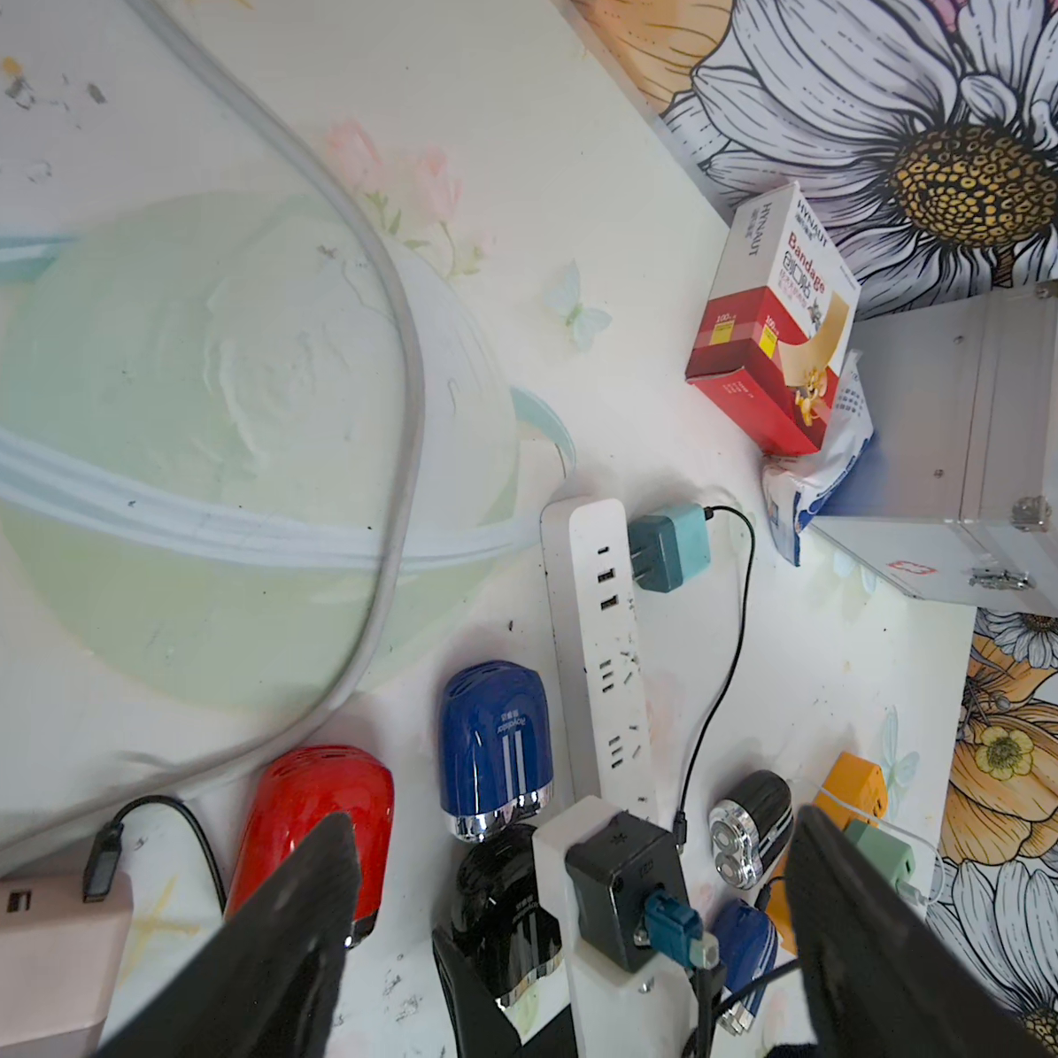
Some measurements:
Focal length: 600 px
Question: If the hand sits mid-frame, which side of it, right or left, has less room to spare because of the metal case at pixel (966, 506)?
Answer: right

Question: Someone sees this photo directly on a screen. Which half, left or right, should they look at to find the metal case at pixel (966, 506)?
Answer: right

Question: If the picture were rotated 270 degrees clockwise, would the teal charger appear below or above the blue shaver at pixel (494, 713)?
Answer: above

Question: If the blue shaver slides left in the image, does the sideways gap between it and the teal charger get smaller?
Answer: no

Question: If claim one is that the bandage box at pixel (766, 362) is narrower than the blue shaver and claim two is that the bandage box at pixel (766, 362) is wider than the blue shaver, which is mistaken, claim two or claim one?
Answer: claim one

